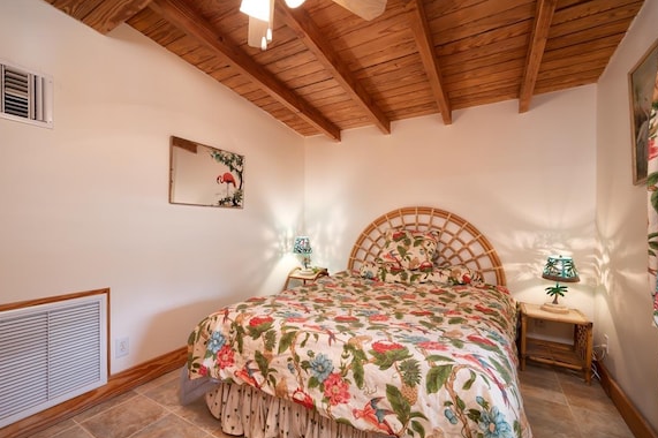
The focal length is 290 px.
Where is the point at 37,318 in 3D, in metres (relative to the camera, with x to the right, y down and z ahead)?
(-1.65, 0.57, 1.54)

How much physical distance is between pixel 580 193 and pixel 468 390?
2527 millimetres

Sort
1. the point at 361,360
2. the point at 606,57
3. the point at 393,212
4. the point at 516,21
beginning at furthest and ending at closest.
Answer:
the point at 393,212, the point at 606,57, the point at 516,21, the point at 361,360

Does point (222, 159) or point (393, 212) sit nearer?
point (222, 159)

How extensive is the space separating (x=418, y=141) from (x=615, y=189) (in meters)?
1.70

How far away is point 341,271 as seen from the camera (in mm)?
3422

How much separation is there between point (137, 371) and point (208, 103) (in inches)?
89.5

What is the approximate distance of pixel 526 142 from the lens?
2.92 metres

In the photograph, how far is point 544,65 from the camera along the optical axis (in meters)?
2.44

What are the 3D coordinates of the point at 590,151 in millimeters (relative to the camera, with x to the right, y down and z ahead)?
(2263, -581, 2680)

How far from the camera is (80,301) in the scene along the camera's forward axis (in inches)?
67.6

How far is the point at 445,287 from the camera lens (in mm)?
2566

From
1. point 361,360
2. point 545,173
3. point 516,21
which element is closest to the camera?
point 361,360

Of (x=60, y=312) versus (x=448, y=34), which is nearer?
(x=60, y=312)

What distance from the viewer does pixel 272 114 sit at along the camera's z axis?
345 cm

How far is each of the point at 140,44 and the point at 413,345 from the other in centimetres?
270

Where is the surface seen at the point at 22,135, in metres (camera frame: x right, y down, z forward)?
(-1.70, -0.46, 1.53)

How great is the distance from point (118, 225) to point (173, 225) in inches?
16.5

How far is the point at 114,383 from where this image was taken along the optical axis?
1.87m

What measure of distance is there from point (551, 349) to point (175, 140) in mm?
3615

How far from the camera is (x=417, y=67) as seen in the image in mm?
2473

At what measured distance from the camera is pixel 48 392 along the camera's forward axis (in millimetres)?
1572

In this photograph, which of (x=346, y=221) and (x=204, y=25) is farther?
(x=346, y=221)
